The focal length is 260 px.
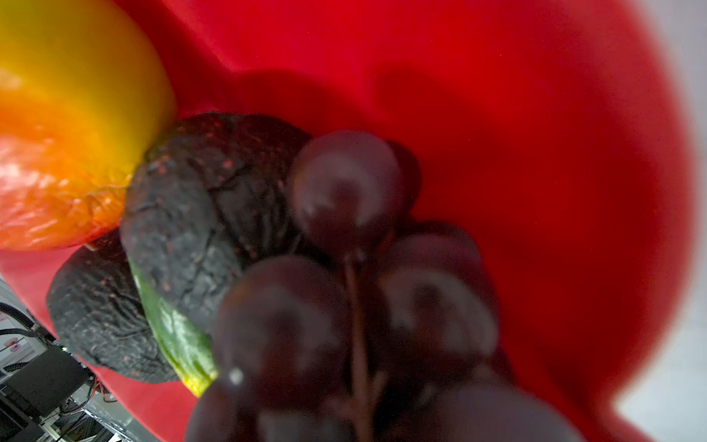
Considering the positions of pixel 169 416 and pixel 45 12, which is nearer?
pixel 45 12

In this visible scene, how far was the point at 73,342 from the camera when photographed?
0.365 ft

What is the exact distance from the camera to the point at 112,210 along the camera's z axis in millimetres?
69

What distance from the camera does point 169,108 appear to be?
68 mm

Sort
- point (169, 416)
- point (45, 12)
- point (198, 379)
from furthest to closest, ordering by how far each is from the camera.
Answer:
1. point (169, 416)
2. point (198, 379)
3. point (45, 12)

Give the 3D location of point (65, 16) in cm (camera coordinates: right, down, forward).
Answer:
(-6.1, -4.0, 4.9)

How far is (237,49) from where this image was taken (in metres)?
0.069

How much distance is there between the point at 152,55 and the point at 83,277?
98mm

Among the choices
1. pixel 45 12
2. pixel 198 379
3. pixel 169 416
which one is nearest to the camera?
pixel 45 12

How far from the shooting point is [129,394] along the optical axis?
16.1 cm

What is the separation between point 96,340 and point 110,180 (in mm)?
93

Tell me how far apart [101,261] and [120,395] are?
10.6 cm

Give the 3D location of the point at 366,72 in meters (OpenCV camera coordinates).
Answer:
(0.003, -0.035, 0.064)

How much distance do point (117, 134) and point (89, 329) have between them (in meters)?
0.099

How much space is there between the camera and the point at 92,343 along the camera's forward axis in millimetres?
111

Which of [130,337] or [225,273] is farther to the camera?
[130,337]

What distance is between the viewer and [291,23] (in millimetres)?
60

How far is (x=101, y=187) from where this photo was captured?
0.062 meters

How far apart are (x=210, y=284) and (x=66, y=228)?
0.045m

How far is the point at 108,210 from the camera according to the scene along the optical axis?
2.67 inches

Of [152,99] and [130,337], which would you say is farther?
[130,337]

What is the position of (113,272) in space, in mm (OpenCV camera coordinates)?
(-104, 21, 108)

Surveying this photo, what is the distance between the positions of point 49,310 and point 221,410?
122mm
